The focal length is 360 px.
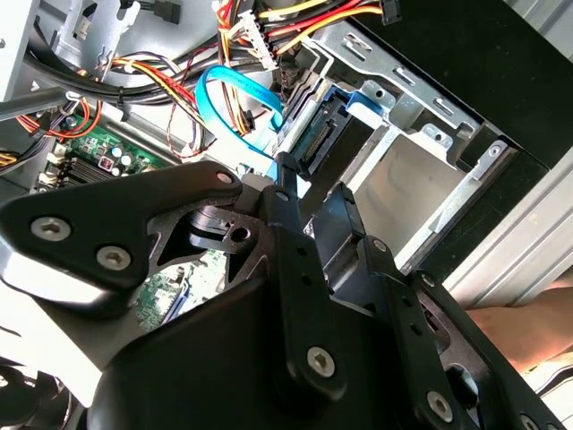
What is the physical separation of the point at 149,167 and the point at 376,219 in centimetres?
19.8

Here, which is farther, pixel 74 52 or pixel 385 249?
pixel 74 52

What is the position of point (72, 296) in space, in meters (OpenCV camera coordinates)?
(-0.039, 0.015, 0.064)

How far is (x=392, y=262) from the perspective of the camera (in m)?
0.119

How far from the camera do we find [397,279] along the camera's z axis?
11.3cm

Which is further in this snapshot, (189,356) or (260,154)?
(260,154)

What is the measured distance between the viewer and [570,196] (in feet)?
1.176

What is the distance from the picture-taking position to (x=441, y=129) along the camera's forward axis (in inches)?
6.42

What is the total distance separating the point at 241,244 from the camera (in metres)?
0.114

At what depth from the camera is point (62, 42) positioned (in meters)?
0.229

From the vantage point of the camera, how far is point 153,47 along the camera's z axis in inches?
11.17

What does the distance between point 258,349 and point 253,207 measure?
5.3cm

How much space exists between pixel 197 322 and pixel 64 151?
295 mm

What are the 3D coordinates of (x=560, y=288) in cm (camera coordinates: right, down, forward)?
(32.6, 9.0, 41.4)

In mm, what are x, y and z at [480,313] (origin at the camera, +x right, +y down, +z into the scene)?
(220, 114, 397)

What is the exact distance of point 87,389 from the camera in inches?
2.42

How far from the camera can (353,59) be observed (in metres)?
0.140

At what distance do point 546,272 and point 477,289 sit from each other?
78mm

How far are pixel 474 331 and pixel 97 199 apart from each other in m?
0.108

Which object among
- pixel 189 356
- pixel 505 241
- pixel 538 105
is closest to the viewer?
pixel 189 356

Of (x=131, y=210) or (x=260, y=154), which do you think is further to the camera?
(x=260, y=154)

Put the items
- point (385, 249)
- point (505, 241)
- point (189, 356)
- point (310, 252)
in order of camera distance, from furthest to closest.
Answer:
point (505, 241) → point (385, 249) → point (310, 252) → point (189, 356)

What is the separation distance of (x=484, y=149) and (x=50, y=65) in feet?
0.790
